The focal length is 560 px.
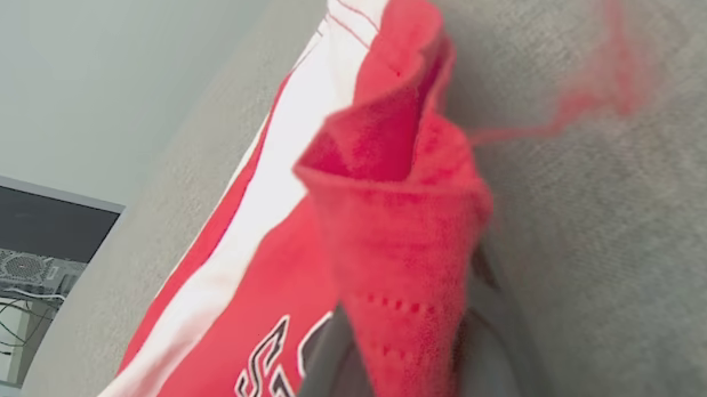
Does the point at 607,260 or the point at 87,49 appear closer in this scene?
the point at 607,260

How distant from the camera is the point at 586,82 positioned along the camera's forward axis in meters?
0.104

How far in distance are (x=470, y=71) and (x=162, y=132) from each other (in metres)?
0.731

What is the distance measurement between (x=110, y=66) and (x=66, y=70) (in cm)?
5.0

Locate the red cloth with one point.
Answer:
[396,240]

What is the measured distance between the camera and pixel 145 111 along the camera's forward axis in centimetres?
77.1

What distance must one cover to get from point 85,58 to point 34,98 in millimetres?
100

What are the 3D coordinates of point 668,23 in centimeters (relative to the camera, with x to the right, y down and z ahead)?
(5.6, -3.1, 9.3)

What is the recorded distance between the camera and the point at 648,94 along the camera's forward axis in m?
0.093

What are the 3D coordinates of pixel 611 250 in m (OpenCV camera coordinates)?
(0.043, 0.009, 0.091)

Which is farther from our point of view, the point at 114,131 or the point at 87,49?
the point at 114,131

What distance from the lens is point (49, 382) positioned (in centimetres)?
48.4

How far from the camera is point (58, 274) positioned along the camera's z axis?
1.471 metres

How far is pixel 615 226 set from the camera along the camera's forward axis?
0.092 m

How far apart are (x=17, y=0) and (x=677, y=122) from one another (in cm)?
70.0

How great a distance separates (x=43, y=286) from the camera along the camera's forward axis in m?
1.459

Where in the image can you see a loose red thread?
(613,46)

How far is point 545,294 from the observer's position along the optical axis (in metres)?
0.100
